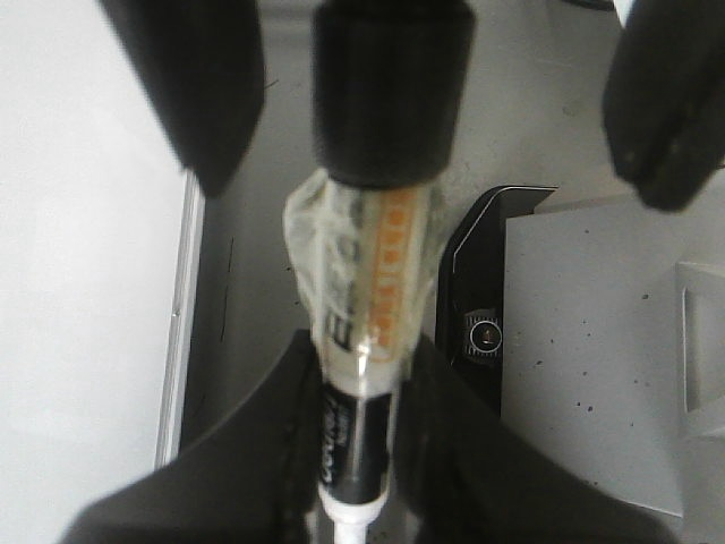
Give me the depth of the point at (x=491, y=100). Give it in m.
1.130 m
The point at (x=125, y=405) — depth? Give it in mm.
362 mm
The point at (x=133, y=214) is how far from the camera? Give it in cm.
36.9 cm
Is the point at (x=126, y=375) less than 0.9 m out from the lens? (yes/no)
yes
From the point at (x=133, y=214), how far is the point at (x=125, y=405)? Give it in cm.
12.4 cm
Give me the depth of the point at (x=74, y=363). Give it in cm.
33.3 cm
